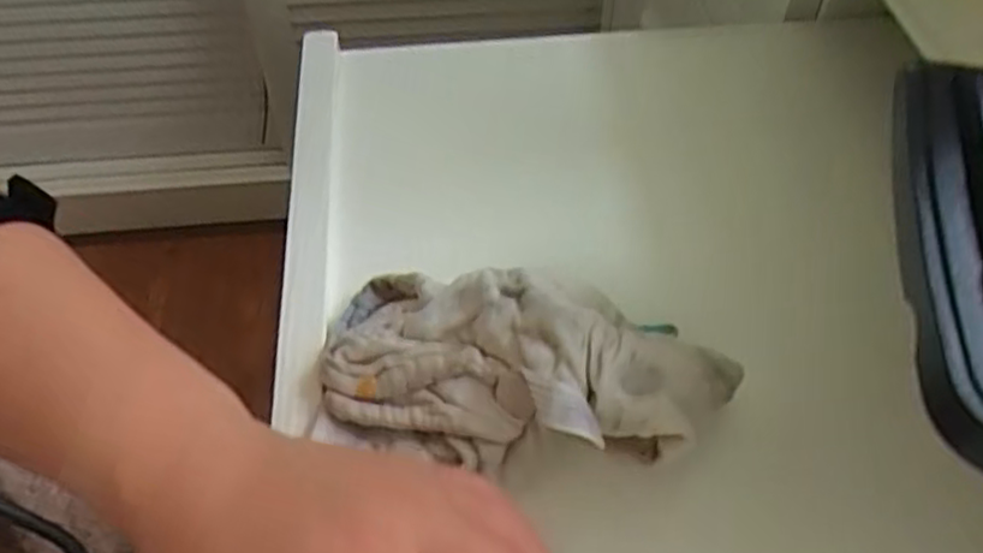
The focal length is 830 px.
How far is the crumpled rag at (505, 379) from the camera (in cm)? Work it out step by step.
Edge pixels: (338, 316), (721, 407)
Actual size ≈ 14.8 cm
Apparent size = √((721 − 338)² + (407 − 316)²) = 394 px
Distance = focal length × actual size / apparent size = 830 × 14.8 / 394 = 31.2 cm
